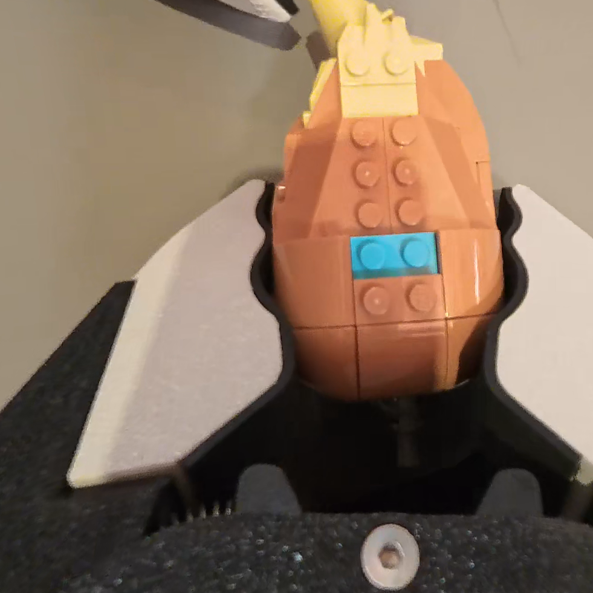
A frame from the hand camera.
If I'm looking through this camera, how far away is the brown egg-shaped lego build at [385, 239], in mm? 88
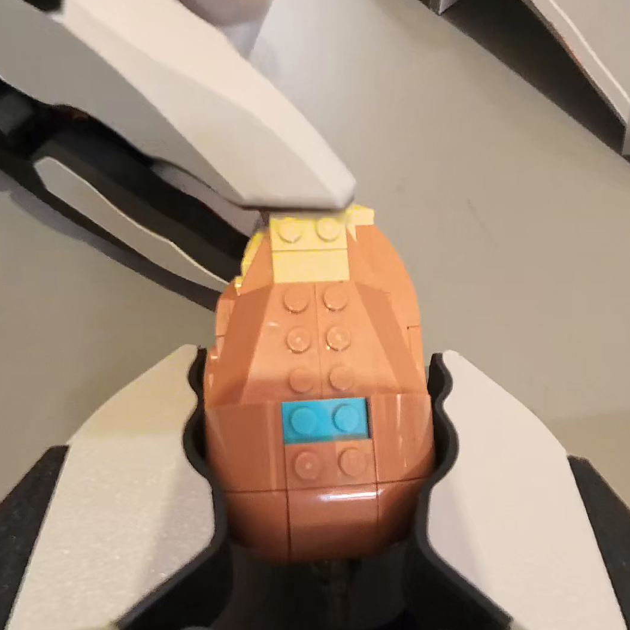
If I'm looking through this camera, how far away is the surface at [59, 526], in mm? 71
